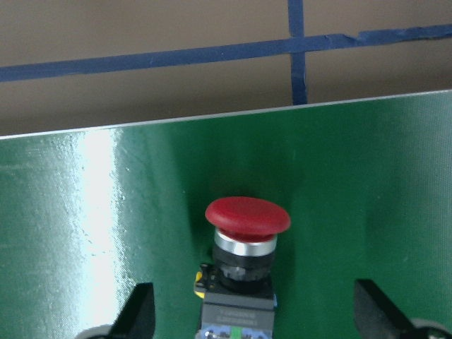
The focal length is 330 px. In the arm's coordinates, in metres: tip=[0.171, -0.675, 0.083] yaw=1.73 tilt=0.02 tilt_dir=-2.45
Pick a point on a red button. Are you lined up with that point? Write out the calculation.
Red button: at (247, 219)
Going straight down, the gripper lands at: (251, 287)
Gap right in the image ≈ -0.002 m
Gap up in the image ≈ 0.035 m
Image right, in the arm's axes = (cos(yaw), sin(yaw)) = (cos(1.73), sin(1.73)) = (-0.159, 0.987)
Image up, in the arm's axes = (-sin(yaw), cos(yaw)) = (-0.987, -0.159)
Move = gap right · image right + gap up · image up = -0.002 · (-0.159, 0.987) + 0.035 · (-0.987, -0.159) = (-0.034, -0.008) m
Goal = tip + move = (0.171, -0.675) + (-0.034, -0.008) = (0.137, -0.683) m
Length of the move = √((-0.034)² + (-0.008)²) = 0.035 m
Lined up (within 0.02 m)? 0.035 ≥ 0.02, so no
